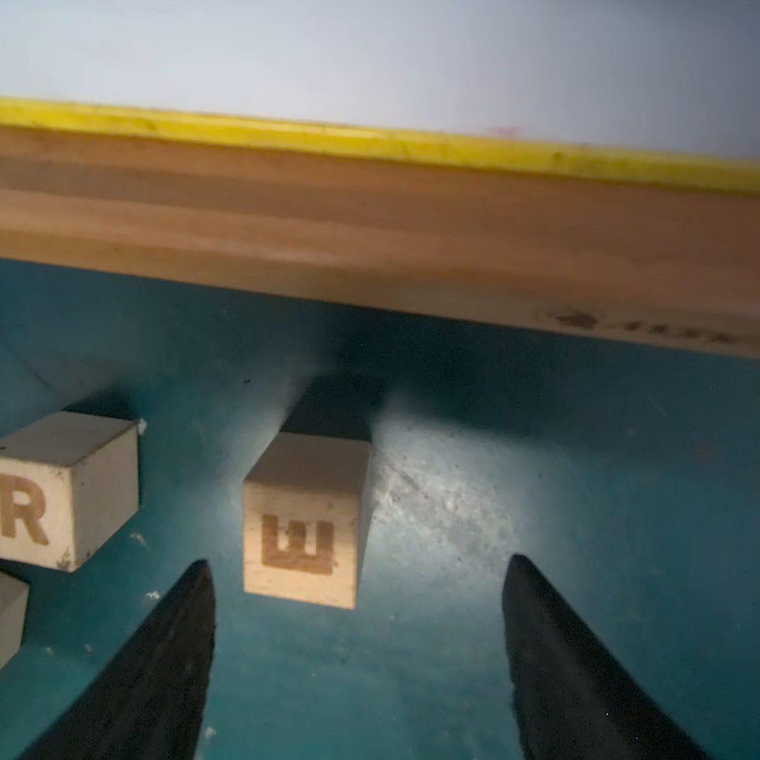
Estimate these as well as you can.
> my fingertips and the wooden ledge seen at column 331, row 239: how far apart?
72 millimetres.
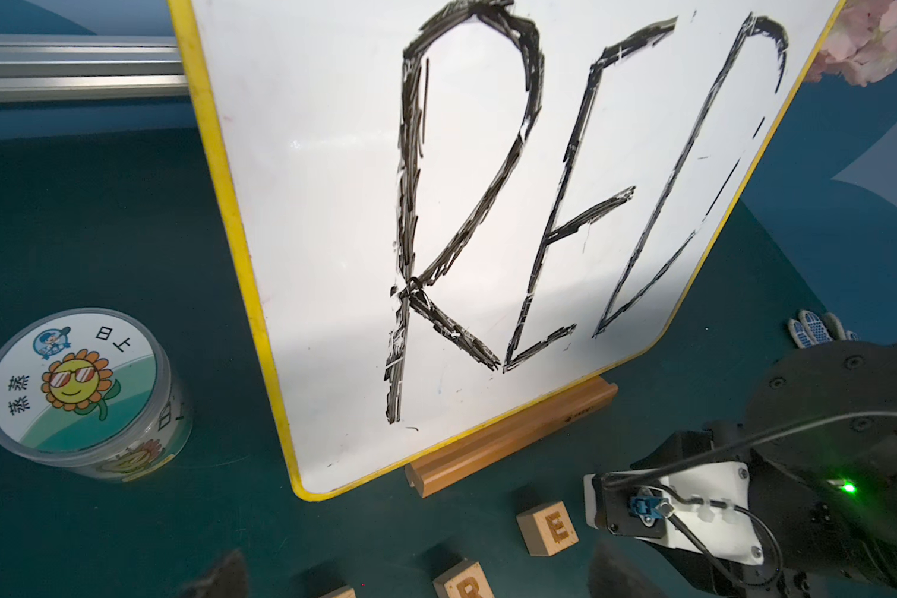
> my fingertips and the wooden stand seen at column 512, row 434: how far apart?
216 millimetres.
